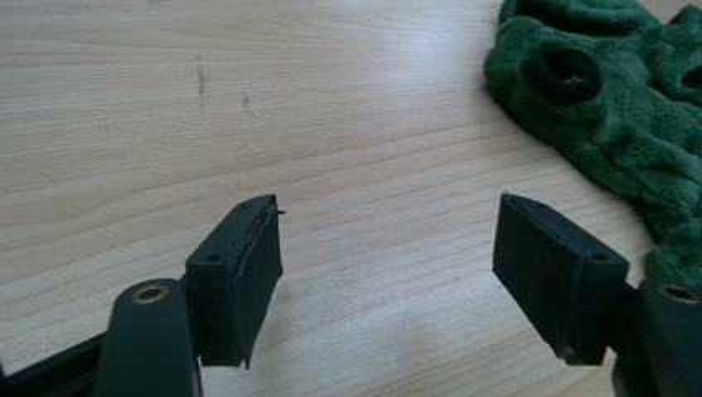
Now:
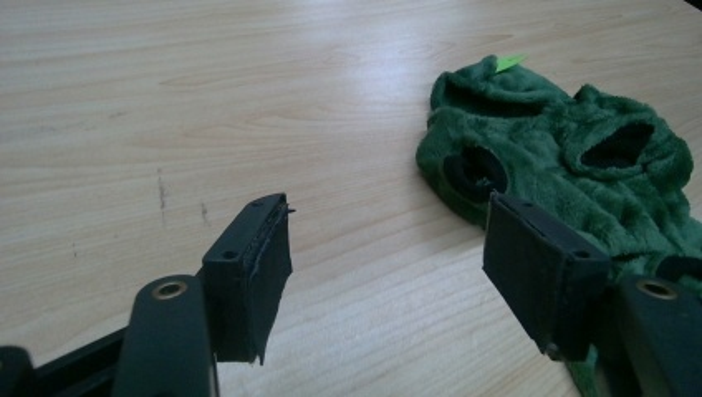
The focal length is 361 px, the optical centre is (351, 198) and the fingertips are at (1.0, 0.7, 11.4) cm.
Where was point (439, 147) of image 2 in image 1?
[512, 55]
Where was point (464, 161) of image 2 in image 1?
[547, 62]
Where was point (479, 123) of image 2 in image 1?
[558, 36]
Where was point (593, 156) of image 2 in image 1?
[696, 78]
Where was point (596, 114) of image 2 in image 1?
[701, 37]
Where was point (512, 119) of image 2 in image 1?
[596, 38]
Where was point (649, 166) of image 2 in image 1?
out of view
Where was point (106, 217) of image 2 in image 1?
[141, 96]
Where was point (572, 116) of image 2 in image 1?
[670, 37]
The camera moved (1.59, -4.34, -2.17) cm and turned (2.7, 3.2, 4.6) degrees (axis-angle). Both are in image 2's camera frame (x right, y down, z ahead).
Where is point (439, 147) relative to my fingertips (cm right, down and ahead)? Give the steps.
Match in image 1: (512, 55)
Lens distortion: small
Corrected for the turn = (512, 55) rotated by (-2.7, -3.2, -4.6) degrees = (475, 66)
Parallax in y = 66 − 147 = -81 px
Pixels from centre = 66 − 198 = -132 px
Depth = (focal length × move down − pixels from centre × move ahead) / parallax = (361 × (-4.34) − (-132) × (-2.17)) / (-81) = (-1566.74 − 286.44) / (-81) = -1853.18 / (-81) = 22.9 cm
Right of the camera = (x − centre x) × depth / focal length = (439 − 351) × 22.9 / 361 = 5.6 cm
Down from the camera = (y − centre y) × depth / focal length = (147 − 198) × 22.9 / 361 = -3.2 cm
Offset = (right, down, depth) − fingertips = (5.6, -3.2, 22.9) − (1.0, 0.7, 11.4) = (4.6, -3.9, 11.5) cm
Between the fingers? no
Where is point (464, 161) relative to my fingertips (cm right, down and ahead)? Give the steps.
Match in image 1: (547, 62)
Lens distortion: small
Corrected for the turn = (547, 62) rotated by (-2.7, -3.2, -4.6) degrees = (508, 71)
Parallax in y = 71 − 161 = -90 px
Pixels from centre = 71 − 198 = -127 px
Depth = (focal length × move down − pixels from centre × move ahead) / parallax = (361 × (-4.34) − (-127) × (-2.17)) / (-90) = (-1566.74 − 275.59) / (-90) = -1842.33 / (-90) = 20.5 cm
Right of the camera = (x − centre x) × depth / focal length = (464 − 351) × 20.5 / 361 = 6.4 cm
Down from the camera = (y − centre y) × depth / focal length = (161 − 198) × 20.5 / 361 = -2.1 cm
Offset = (right, down, depth) − fingertips = (6.4, -2.1, 20.5) − (1.0, 0.7, 11.4) = (5.4, -2.8, 9.1) cm
Between the fingers? no
